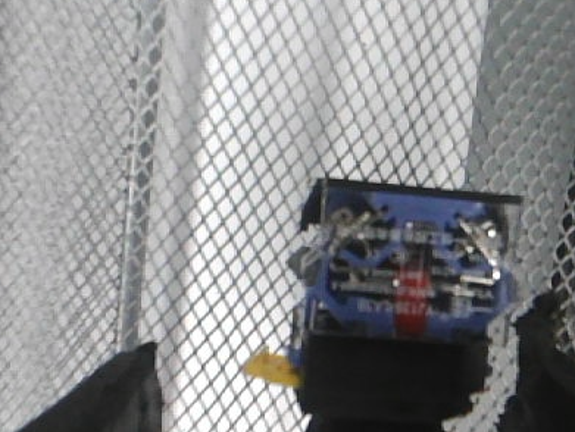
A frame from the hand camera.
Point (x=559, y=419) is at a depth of 0.094 m.
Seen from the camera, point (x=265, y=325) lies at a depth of 0.245 m.
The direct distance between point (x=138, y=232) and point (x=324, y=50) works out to 0.086 m.
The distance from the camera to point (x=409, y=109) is 0.232 m.
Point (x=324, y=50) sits 0.233 m from the camera.
